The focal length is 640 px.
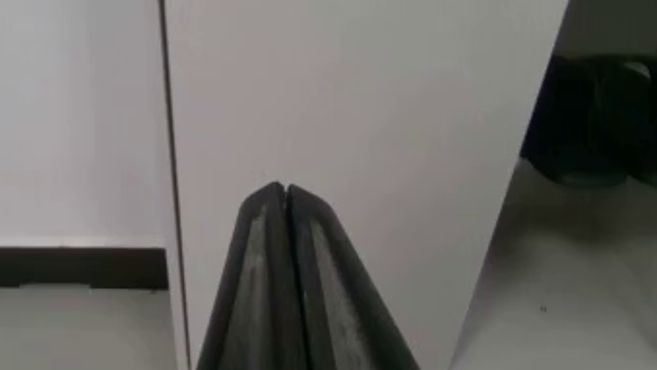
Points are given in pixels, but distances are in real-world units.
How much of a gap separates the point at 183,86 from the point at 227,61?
3.0 cm

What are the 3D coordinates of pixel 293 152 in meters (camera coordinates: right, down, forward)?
(-0.023, -0.020, 0.400)

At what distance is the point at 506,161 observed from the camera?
42.6cm

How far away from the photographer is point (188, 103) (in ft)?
1.21

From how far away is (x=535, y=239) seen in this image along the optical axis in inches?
28.59

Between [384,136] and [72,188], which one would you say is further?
[72,188]

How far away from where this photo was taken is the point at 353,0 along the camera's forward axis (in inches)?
13.82

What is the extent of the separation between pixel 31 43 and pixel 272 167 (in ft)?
0.97

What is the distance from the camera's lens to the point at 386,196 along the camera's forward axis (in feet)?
1.41

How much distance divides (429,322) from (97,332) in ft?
1.26

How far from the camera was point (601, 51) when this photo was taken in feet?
2.25

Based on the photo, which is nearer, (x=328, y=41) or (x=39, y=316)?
(x=328, y=41)

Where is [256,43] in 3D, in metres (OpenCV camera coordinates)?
(-0.040, -0.077, 0.354)

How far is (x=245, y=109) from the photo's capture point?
0.38 m

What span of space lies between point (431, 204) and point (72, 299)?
48.2 cm

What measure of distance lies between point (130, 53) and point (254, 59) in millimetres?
261

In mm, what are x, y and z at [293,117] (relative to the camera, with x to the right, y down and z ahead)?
(-22, -40, 385)

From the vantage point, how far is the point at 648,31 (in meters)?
0.68

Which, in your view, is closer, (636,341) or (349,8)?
(349,8)

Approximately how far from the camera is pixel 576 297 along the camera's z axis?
66.2 centimetres

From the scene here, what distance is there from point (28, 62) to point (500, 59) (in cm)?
41.5
